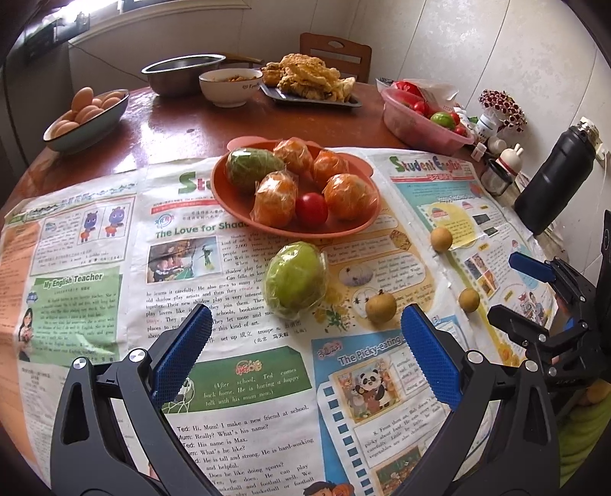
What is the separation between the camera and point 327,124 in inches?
14.26

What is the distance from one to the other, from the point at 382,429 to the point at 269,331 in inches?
4.18

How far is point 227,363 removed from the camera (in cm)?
13.0

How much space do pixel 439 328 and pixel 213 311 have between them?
7.17 inches

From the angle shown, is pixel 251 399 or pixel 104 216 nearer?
pixel 251 399

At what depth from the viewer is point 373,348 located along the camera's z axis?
0.154 metres

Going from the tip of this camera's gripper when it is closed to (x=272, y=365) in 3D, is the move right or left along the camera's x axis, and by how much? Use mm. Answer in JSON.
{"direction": "left", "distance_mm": 21}

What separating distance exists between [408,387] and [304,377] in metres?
0.078

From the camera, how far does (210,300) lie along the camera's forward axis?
0.153 m

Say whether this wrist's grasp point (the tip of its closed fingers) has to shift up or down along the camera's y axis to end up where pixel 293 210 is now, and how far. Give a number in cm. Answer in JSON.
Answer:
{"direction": "up", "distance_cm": 6.1}

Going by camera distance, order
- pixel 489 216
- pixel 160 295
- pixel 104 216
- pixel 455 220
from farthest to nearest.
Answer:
1. pixel 489 216
2. pixel 455 220
3. pixel 104 216
4. pixel 160 295

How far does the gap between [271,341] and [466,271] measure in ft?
0.724

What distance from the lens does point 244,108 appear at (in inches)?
13.84

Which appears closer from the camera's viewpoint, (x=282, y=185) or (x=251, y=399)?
(x=251, y=399)

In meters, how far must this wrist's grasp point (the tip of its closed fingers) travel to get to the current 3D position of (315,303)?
0.013

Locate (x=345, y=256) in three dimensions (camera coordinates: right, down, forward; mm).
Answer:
(34, 10, 199)

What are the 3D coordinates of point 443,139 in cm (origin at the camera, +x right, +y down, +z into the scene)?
(23.5, -18.0, 32.4)

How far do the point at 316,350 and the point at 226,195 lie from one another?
0.144m

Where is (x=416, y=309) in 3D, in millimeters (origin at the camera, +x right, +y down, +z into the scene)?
(53, 31, 100)

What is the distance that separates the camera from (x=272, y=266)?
0.145 meters

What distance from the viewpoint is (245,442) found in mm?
101

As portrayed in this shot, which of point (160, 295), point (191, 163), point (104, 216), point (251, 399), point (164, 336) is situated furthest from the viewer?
point (191, 163)

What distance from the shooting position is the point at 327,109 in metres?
0.407

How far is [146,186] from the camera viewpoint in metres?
0.198

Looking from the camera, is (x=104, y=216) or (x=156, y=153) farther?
(x=156, y=153)

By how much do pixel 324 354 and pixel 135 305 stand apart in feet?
0.459

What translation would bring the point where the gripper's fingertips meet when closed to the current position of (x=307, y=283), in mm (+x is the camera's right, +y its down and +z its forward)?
(1, -12, 7)
